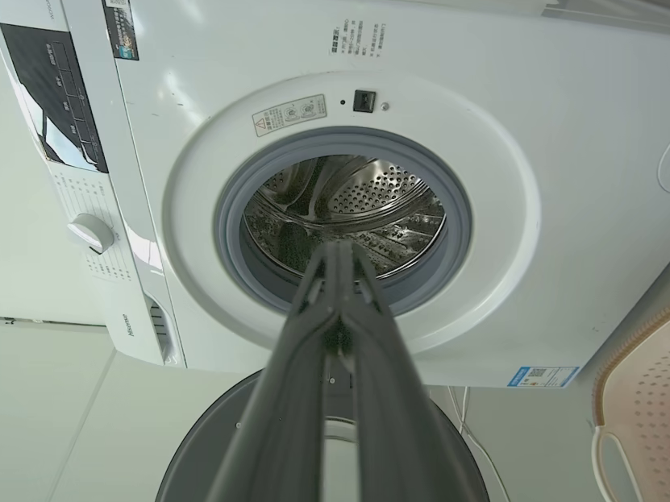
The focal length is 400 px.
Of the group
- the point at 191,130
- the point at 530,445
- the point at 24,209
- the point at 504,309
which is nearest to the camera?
the point at 191,130

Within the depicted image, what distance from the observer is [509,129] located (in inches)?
16.06

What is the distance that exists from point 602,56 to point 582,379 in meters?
0.627

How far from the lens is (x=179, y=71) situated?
0.368m

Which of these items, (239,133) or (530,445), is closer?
(239,133)

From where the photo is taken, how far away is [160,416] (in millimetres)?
1222

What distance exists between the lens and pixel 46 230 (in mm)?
1185

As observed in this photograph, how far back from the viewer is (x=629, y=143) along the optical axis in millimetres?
420

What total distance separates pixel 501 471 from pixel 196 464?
856mm

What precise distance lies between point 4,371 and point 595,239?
5.536ft

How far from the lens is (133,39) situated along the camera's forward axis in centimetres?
34.9

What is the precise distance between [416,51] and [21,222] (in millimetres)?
1311

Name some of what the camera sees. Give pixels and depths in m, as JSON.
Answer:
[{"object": "drum", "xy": [354, 204], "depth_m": 0.937}]

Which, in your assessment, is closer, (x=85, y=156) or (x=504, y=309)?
(x=85, y=156)

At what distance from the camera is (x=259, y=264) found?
61.8 centimetres

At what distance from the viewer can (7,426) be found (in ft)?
3.814

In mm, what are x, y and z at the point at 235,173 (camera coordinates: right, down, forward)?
(-118, -91, 464)

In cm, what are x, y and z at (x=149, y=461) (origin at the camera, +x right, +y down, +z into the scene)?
(-52.4, 59.2, 112.8)
